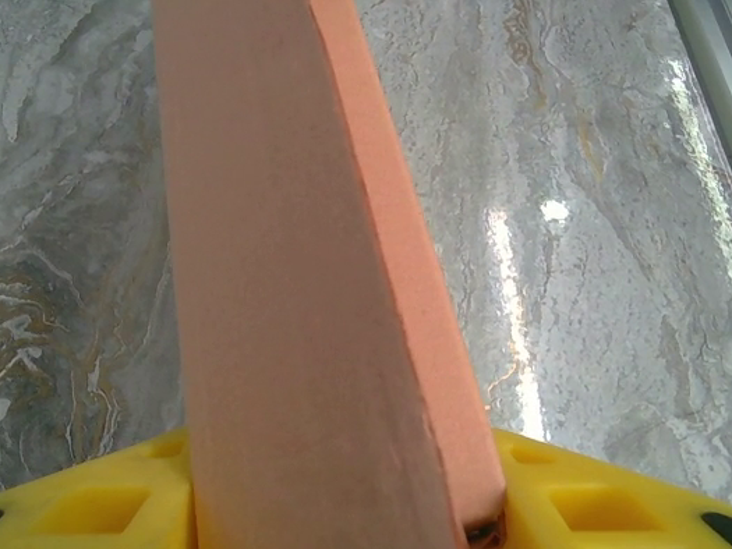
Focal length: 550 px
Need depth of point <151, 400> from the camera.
roughly 17.7cm
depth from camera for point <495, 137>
roughly 23.3cm
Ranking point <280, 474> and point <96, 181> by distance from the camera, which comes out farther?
point <96, 181>
